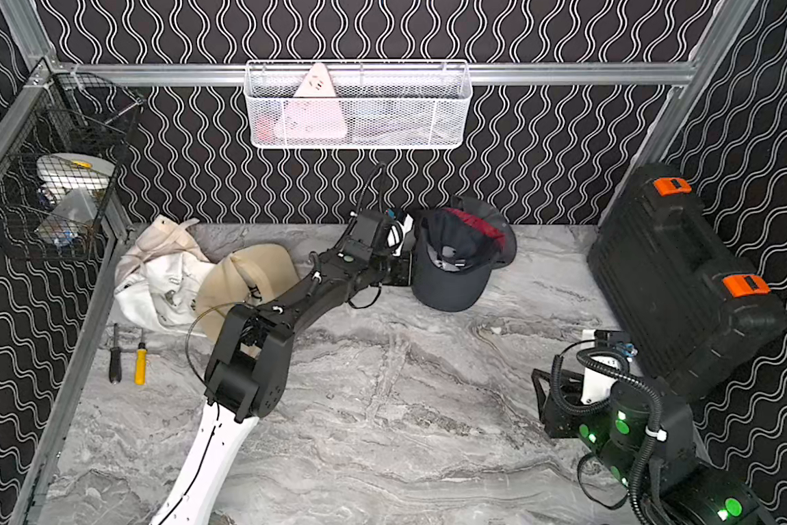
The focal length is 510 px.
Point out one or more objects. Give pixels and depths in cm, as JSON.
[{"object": "white cap at back", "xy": [163, 292], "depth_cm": 104.7}, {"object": "cream cap with text", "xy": [163, 236], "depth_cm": 115.2}, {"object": "aluminium back crossbar", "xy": [61, 70], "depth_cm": 92.7}, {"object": "pink triangle card", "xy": [314, 112], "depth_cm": 88.4}, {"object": "black wire basket", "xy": [51, 191], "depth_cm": 84.3}, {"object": "black tool case", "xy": [660, 274], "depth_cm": 89.1}]
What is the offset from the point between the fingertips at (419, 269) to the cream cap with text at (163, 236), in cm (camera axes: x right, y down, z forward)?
-55.8, -7.7, 12.3
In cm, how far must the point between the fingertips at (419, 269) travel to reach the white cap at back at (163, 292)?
52.4
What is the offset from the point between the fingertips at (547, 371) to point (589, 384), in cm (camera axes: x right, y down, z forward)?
1.7, 0.1, -8.4
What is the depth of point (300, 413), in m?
0.94
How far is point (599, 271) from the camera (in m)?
1.09
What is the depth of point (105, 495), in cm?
84.5
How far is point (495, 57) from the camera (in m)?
0.96
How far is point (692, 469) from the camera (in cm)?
52.2
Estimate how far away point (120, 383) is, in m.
0.97
